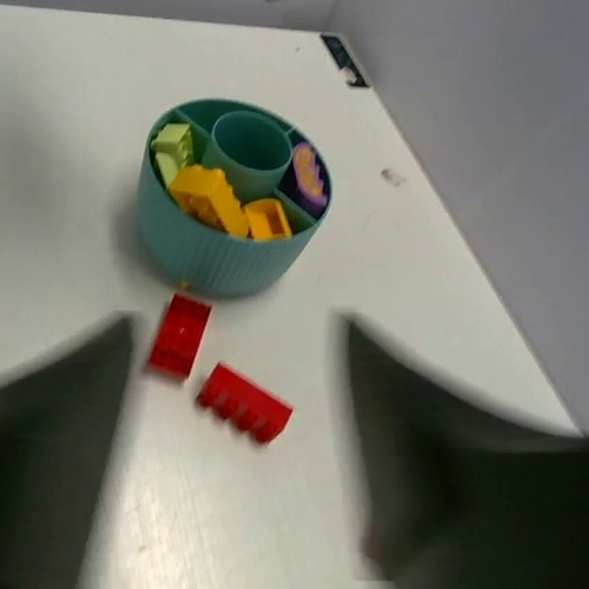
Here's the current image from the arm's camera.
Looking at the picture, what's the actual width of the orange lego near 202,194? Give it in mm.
About 50 mm across.

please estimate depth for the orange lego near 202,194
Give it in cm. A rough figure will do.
I'd estimate 34 cm.

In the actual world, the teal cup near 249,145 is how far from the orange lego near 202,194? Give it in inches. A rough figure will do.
roughly 4 in

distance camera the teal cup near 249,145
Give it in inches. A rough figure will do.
Looks like 17 in.

